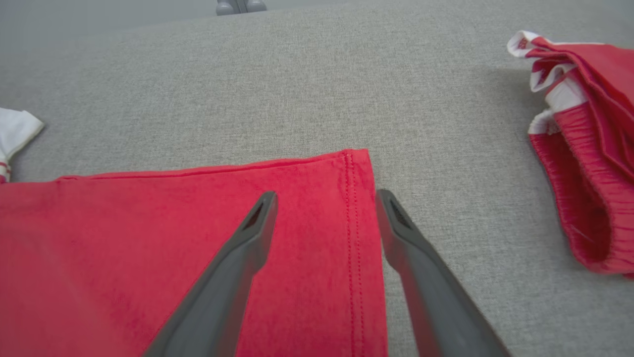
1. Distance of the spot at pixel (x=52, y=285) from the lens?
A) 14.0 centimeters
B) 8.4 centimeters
A
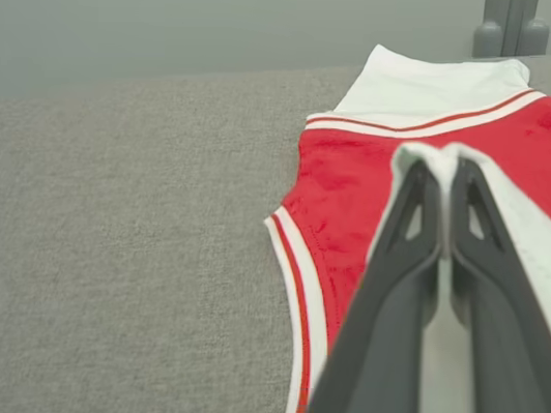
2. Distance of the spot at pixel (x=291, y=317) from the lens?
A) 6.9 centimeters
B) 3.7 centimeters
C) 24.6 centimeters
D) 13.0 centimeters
C
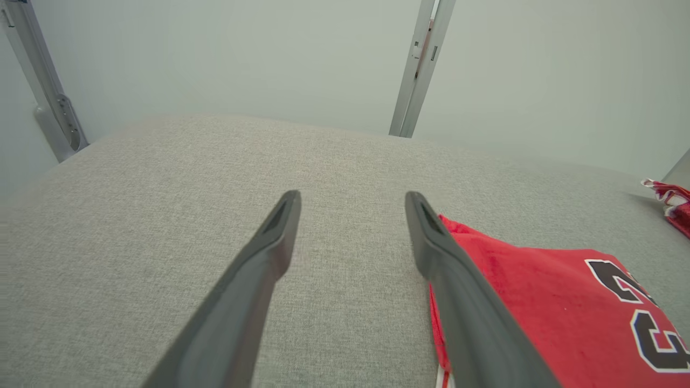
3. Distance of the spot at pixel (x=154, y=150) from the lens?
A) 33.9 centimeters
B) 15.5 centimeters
A
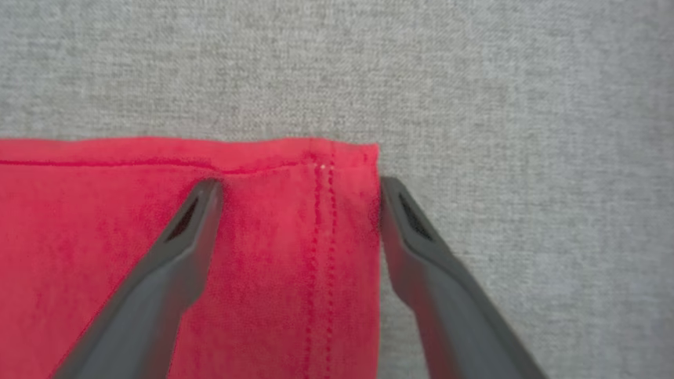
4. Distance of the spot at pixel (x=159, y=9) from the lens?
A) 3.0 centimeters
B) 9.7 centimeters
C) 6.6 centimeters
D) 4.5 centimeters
B
